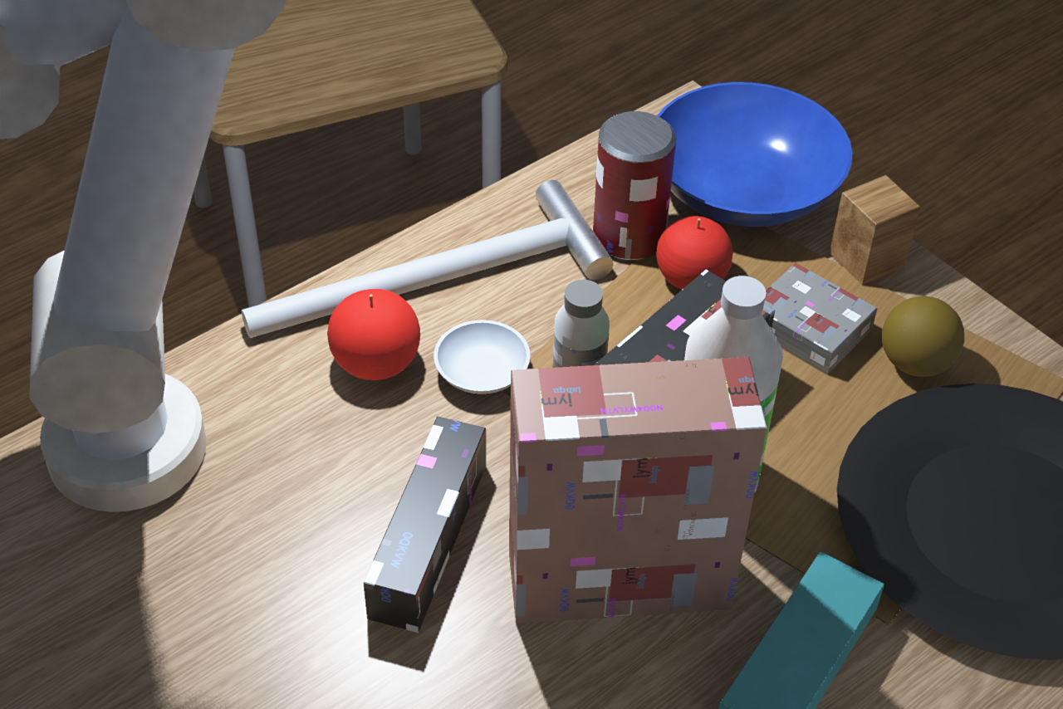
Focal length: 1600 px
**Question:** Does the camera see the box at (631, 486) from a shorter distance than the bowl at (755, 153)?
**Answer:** Yes

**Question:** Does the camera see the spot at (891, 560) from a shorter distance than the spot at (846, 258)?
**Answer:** Yes

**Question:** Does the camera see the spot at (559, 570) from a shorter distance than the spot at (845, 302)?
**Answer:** Yes

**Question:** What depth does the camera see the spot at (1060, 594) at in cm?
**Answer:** 118.7 centimetres

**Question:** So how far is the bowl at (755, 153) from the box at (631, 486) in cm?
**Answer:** 55.9 centimetres

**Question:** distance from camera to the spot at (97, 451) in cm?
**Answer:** 121.6 centimetres

